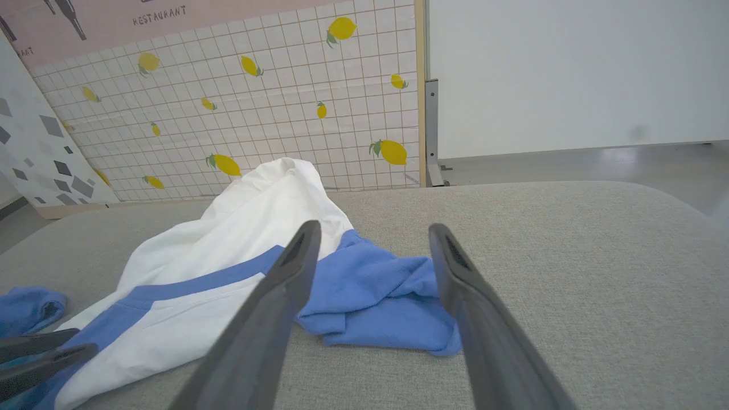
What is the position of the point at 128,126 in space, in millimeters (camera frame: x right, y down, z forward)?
(-820, -273, 958)

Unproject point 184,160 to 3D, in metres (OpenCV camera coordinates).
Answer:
(-0.655, -0.162, 1.017)

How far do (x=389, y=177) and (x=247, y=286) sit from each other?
73.9 cm

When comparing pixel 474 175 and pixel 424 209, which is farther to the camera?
pixel 474 175

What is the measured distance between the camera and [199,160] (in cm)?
100.9

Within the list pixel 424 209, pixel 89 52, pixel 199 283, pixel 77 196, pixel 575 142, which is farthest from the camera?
pixel 77 196

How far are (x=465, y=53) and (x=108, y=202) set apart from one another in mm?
1538

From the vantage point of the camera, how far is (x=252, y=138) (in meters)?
0.935

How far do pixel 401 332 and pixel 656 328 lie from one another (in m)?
0.199

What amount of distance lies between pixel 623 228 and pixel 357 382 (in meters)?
0.324

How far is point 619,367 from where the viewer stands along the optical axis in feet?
0.605

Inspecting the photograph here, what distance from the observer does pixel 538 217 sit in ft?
1.082

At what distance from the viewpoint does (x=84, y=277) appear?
33.5 centimetres

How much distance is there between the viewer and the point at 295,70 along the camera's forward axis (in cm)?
79.4

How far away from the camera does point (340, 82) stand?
2.623ft

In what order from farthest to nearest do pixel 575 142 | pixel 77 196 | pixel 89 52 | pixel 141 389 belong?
pixel 77 196 → pixel 575 142 → pixel 89 52 → pixel 141 389

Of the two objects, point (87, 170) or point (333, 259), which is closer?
point (333, 259)

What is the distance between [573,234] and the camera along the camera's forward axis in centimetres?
29.8

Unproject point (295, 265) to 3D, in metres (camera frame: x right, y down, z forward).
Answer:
(-0.019, 0.017, 0.080)

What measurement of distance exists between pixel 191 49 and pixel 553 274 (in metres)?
1.000

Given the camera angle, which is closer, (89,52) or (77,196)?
(89,52)

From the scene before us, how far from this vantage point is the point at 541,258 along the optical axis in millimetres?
273

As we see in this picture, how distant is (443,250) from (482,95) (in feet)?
3.303
